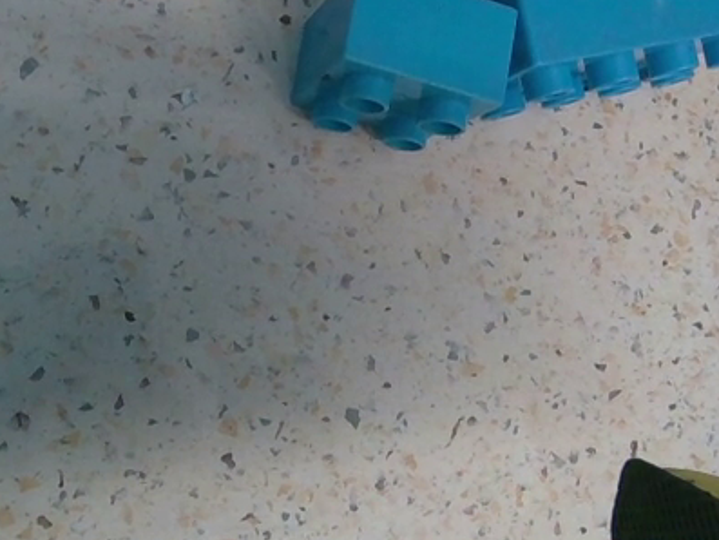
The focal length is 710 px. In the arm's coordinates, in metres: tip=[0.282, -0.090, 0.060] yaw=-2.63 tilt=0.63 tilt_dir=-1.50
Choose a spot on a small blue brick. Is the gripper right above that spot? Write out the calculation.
Small blue brick: at (404, 55)
Spot straight below the gripper: (206, 435)
Offset right in the picture ≈ 0.028 m
Offset up in the picture ≈ 0.069 m
Picture right, in the arm's axes = (cos(yaw), sin(yaw)) = (cos(-2.63), sin(-2.63)) = (-0.872, -0.490)
Picture up, in the arm's axes = (-sin(yaw), cos(yaw)) = (0.490, -0.872)
Move = offset right × picture right + offset up × picture up = 0.028 × (-0.872, -0.490) + 0.069 × (0.490, -0.872) = (0.009, -0.074) m
Goal = tip + move = (0.282, -0.090) + (0.009, -0.074) = (0.291, -0.164) m
Length of the move = √(0.009² + (-0.074)²) = 0.075 m
Lined up (within 0.02 m)? 0.075 ≥ 0.02, so no
